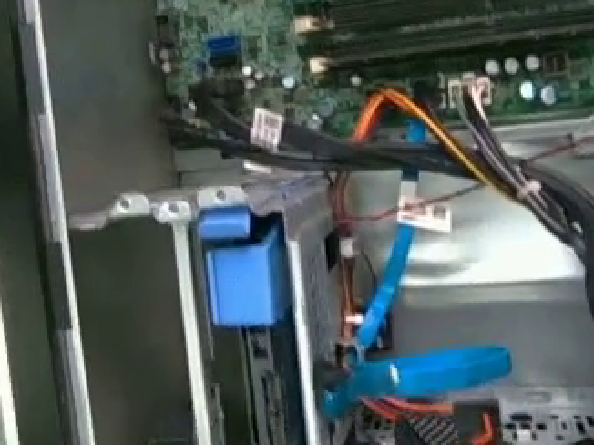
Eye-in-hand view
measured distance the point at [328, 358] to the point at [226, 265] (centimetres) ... 6.9
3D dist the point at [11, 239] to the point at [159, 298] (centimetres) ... 14.0
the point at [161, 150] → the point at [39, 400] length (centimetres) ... 16.3
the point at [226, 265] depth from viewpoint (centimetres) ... 24.7
